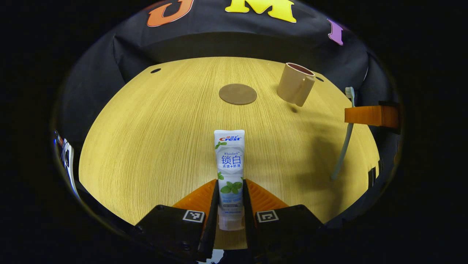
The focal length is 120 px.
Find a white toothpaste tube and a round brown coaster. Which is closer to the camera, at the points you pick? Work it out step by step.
White toothpaste tube: at (230, 161), depth ~ 12.2 cm
Round brown coaster: at (237, 94), depth ~ 27.5 cm
Comparison: 12.2 < 27.5
Closer to the camera: white toothpaste tube
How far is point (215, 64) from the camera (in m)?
0.409
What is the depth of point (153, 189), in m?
0.134
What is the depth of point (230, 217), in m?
0.105
